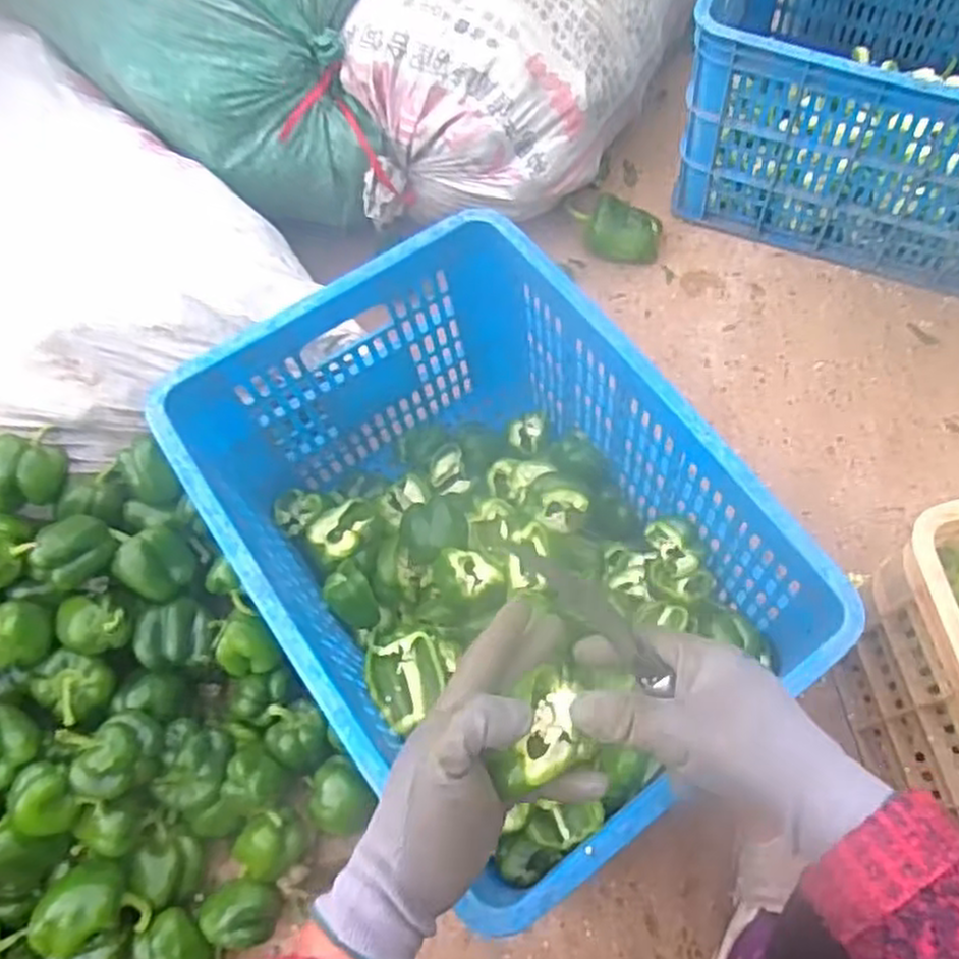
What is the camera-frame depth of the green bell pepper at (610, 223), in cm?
105.4
